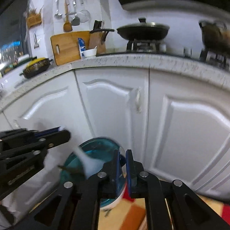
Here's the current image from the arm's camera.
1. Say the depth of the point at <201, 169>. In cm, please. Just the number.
35.7
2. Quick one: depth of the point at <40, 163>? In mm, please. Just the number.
78
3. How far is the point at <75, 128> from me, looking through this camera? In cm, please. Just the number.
72.3
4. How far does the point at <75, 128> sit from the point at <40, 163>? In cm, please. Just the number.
67.7
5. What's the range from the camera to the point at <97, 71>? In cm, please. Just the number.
47.5
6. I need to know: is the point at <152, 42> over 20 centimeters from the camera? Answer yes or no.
yes
